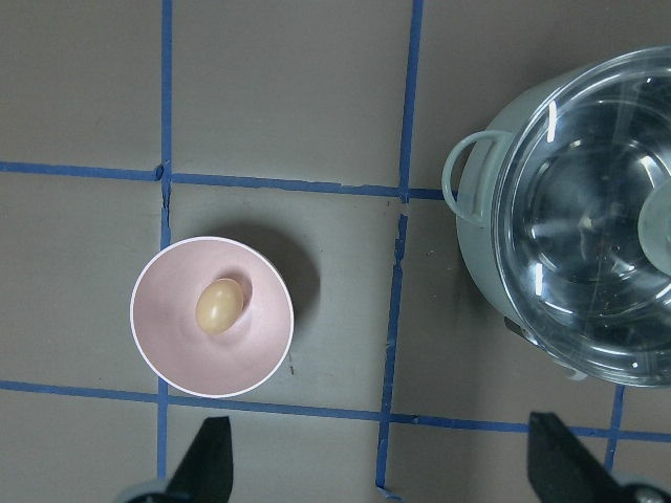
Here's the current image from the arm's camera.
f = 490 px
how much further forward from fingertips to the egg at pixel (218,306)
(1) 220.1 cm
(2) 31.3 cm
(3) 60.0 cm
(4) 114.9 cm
2
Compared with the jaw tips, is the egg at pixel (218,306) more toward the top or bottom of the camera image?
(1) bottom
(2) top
2
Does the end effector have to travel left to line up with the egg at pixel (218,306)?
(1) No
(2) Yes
2
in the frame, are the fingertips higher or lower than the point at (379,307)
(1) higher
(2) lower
2
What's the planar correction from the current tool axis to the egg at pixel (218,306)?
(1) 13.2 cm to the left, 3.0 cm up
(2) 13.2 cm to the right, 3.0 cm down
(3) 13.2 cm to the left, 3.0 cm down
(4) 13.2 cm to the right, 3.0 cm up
3
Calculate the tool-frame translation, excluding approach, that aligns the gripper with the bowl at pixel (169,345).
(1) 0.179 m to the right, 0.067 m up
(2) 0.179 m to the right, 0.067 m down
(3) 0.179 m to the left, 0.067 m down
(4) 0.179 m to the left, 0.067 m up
3
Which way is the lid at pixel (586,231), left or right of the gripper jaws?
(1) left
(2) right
2
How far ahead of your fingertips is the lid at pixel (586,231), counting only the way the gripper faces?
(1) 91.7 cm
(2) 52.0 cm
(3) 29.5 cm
3
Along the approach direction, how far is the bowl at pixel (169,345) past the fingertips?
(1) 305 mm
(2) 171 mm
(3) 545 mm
1
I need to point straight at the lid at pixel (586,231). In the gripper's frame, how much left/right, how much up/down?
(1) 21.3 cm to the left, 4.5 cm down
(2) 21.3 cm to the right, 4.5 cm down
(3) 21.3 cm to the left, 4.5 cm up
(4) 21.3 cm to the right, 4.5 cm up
4
